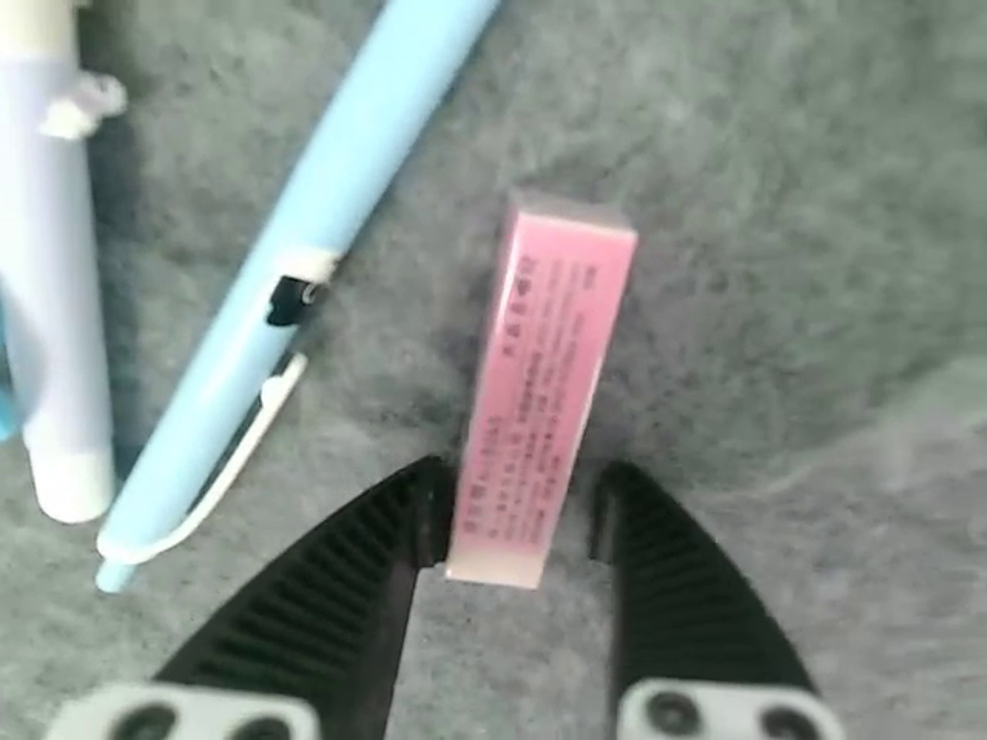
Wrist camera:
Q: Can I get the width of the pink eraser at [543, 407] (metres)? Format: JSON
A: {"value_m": 0.017}
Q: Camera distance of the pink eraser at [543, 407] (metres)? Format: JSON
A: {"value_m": 0.102}
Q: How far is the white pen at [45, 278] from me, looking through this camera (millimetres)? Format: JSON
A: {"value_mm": 95}
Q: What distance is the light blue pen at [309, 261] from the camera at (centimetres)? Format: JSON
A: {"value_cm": 9.4}
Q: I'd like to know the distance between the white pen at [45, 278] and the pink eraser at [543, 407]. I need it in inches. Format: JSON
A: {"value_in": 2.8}
